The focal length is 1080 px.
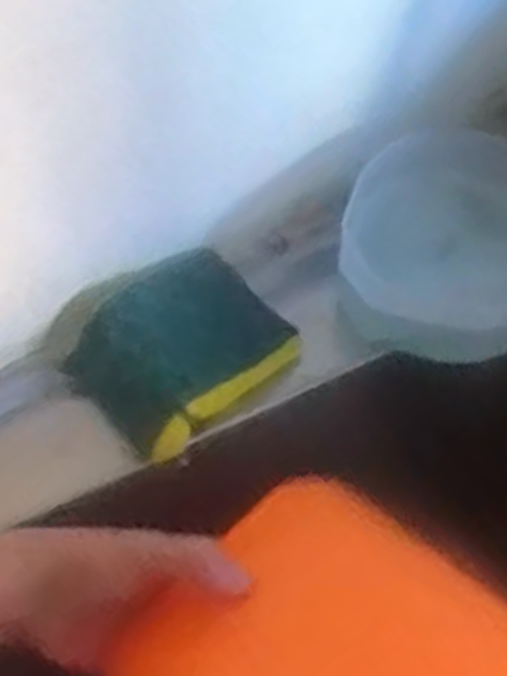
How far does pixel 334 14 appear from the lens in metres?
0.64

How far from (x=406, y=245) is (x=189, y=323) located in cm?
14.5

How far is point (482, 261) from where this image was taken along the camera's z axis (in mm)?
679

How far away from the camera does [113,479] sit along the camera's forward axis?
0.64 m

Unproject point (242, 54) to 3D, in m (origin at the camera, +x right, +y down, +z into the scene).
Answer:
(-0.006, -0.165, 0.620)

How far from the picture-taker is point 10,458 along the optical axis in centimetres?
64.2

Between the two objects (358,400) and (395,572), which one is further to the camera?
(358,400)

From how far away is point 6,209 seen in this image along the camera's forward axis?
23.69 inches

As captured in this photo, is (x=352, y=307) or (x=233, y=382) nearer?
(x=233, y=382)

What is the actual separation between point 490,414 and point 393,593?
0.24 meters

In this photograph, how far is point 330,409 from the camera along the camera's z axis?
0.69 meters

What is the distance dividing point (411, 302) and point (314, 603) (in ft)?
0.72

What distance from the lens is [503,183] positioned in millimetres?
706

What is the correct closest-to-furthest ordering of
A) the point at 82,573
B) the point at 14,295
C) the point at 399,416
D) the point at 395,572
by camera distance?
the point at 395,572 → the point at 82,573 → the point at 14,295 → the point at 399,416

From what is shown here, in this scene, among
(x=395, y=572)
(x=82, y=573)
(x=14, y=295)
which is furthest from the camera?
(x=14, y=295)

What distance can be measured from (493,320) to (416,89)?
16.3cm

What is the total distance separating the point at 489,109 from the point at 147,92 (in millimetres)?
288

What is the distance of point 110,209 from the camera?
640 mm

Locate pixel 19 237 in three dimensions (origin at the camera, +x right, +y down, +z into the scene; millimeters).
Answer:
(-135, -58, 620)

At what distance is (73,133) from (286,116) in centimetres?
14.5

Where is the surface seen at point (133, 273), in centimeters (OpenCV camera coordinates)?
(-7.4, -4.0, 66.6)

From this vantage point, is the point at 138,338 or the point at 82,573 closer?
the point at 82,573

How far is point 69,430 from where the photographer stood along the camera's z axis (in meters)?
0.65
